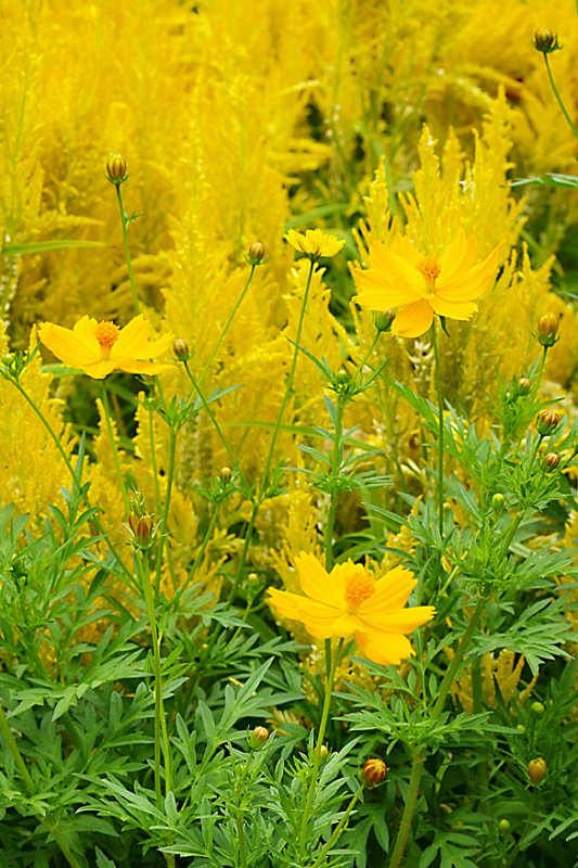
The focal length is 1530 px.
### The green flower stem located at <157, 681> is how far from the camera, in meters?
The green flower stem located at <157, 681> sits about 0.567 meters away.

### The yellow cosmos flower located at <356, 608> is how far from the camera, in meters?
The yellow cosmos flower located at <356, 608> sits about 0.545 meters away.

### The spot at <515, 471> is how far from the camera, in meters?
The spot at <515, 471> sits about 0.628 meters away.

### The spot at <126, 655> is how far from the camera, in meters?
The spot at <126, 655> sits about 0.666 meters away.

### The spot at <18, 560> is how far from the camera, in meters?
The spot at <18, 560> sits about 0.619 meters away.

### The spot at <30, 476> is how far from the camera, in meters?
The spot at <30, 476> sits about 0.752 meters away.

